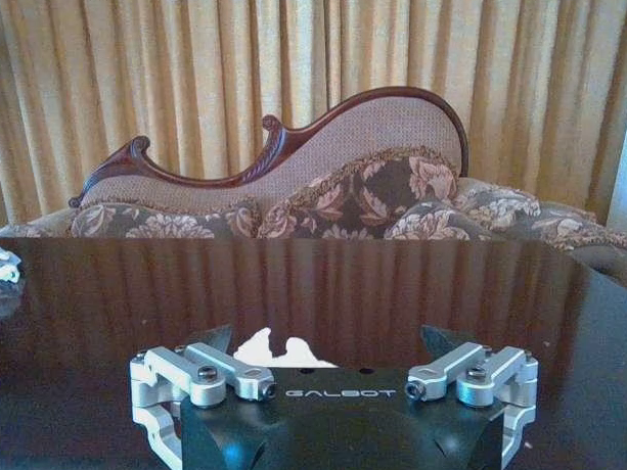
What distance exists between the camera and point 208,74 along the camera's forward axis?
6.836ft

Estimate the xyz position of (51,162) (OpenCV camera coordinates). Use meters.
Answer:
(-1.494, -0.412, 2.247)

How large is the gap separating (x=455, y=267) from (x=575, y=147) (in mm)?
2185

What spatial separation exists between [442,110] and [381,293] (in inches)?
55.76

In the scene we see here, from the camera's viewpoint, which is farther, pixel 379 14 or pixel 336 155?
pixel 379 14

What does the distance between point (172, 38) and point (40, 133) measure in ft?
3.031

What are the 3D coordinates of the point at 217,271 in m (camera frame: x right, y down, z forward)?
(-0.104, 0.040, 0.432)

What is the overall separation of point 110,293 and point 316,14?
1972mm

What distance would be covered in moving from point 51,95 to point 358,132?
5.667 feet

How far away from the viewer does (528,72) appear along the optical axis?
2.068 m

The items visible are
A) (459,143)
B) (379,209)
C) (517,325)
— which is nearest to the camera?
(517,325)

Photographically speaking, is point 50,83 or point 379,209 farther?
point 50,83

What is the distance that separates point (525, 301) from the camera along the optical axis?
367 mm

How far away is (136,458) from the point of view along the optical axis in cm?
19.6

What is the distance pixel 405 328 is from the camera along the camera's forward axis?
0.318m

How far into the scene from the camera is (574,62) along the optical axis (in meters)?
2.069

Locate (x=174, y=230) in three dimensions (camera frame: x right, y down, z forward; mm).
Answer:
(-511, -17, 1462)

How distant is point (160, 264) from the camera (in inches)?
17.85

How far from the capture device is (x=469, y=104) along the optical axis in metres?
2.102

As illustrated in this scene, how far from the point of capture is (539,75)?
2.033 m

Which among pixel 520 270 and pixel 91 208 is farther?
pixel 91 208

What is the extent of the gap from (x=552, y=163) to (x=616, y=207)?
18.96 inches

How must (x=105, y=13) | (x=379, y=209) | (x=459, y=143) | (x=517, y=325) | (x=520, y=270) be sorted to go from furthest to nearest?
1. (x=105, y=13)
2. (x=459, y=143)
3. (x=379, y=209)
4. (x=520, y=270)
5. (x=517, y=325)
